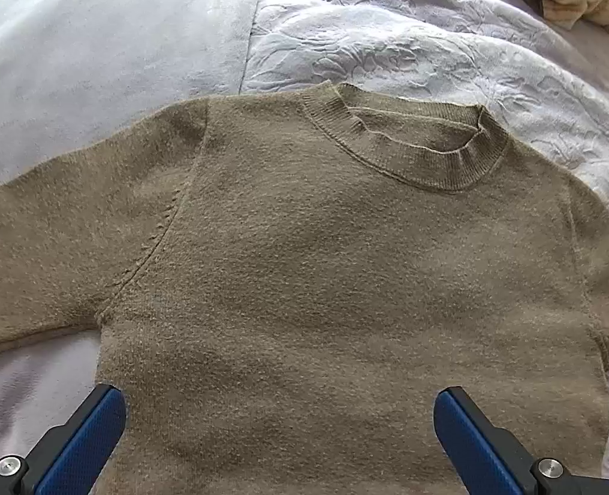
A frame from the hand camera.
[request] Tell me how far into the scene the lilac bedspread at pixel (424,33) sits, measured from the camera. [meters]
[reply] 0.310
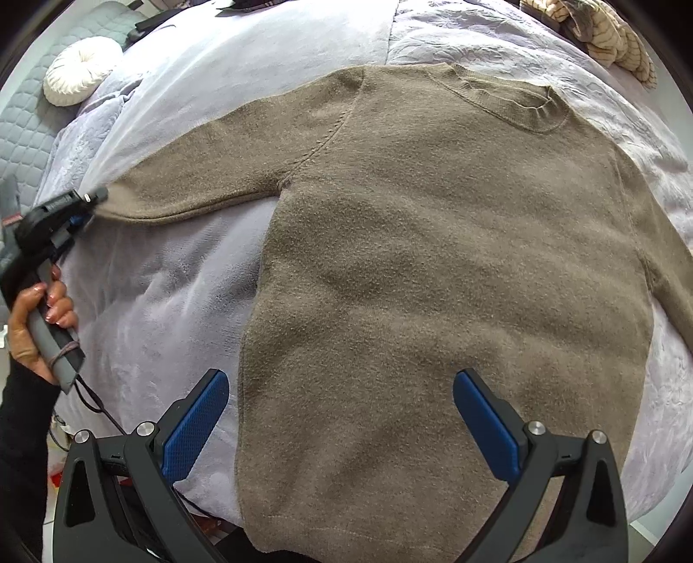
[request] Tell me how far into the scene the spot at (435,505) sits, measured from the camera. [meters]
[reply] 0.153
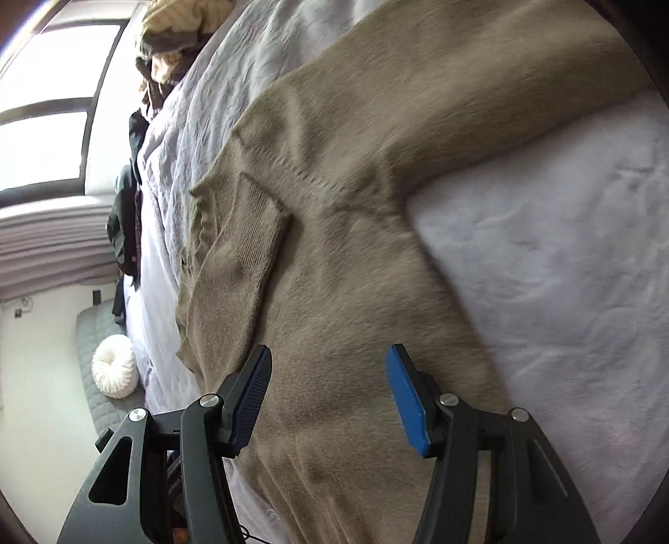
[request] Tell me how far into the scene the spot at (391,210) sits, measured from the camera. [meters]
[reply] 0.125
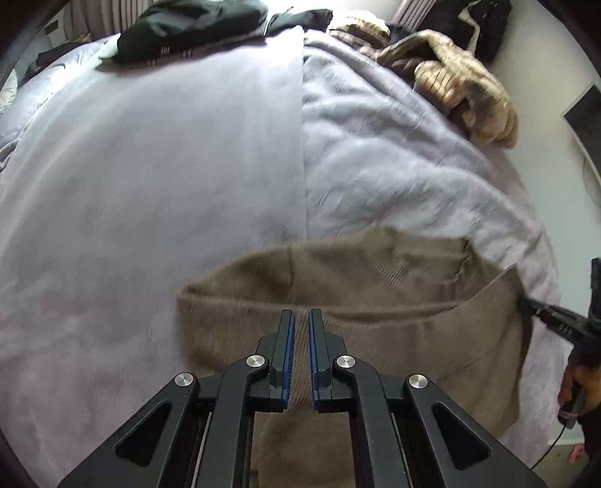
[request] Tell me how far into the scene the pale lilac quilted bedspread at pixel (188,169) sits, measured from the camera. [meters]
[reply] 0.194
